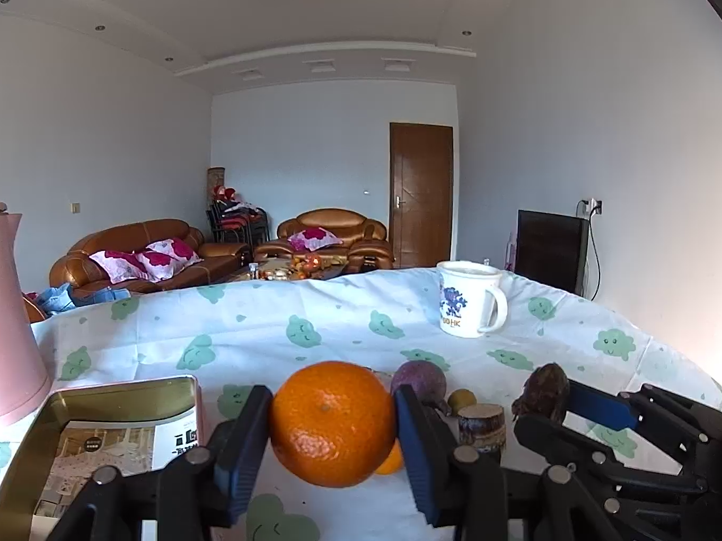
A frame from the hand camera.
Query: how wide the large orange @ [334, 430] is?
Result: About 4.2 centimetres
